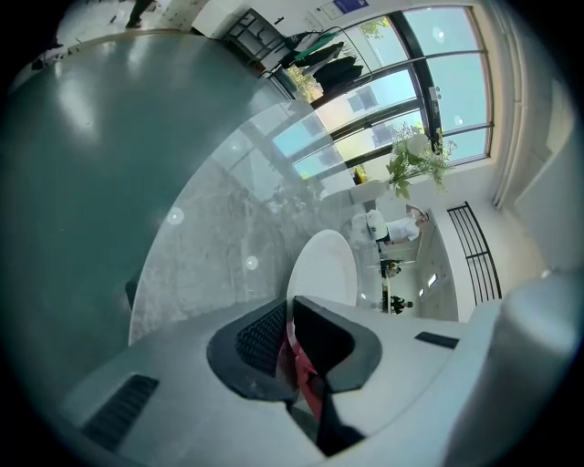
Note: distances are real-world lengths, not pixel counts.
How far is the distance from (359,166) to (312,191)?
12.447 feet

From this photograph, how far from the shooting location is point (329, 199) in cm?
26.4

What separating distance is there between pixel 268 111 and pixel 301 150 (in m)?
0.080

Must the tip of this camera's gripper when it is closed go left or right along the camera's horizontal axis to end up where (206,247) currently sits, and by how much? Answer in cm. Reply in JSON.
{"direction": "left", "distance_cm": 5.8}

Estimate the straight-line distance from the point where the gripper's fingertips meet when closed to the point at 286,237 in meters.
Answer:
0.055

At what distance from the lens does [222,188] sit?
0.294 ft

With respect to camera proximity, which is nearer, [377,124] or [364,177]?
[377,124]

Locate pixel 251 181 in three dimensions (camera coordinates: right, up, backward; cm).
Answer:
(-3.4, 4.2, -11.3)

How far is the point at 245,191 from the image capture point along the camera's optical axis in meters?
0.106

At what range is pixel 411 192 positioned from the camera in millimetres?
3025

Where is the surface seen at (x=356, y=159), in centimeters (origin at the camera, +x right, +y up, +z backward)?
(165.0, 180.5, -304.0)

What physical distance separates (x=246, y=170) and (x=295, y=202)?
69 mm

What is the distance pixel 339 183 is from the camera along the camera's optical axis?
0.363m

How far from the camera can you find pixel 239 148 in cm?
10.8

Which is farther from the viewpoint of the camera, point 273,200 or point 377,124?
point 377,124

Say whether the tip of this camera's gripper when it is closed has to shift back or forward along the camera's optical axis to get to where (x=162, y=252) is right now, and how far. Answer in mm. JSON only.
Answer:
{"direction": "back", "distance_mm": 56}

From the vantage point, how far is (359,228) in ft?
1.491

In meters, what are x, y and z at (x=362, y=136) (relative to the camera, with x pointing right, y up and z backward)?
(1.642, 2.159, -2.566)

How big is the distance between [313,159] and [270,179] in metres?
0.154

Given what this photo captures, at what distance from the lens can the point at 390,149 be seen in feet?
8.467

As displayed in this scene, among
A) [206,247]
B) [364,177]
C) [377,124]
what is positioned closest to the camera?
[206,247]

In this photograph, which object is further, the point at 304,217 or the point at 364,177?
the point at 364,177

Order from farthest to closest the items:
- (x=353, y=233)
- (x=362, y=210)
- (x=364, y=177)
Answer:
(x=364, y=177), (x=362, y=210), (x=353, y=233)

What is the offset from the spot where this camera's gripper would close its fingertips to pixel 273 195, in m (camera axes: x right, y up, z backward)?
(-0.025, 0.088, -0.022)

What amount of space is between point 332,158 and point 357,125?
3222 mm

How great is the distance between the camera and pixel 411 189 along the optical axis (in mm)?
2933

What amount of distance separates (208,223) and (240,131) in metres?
0.097
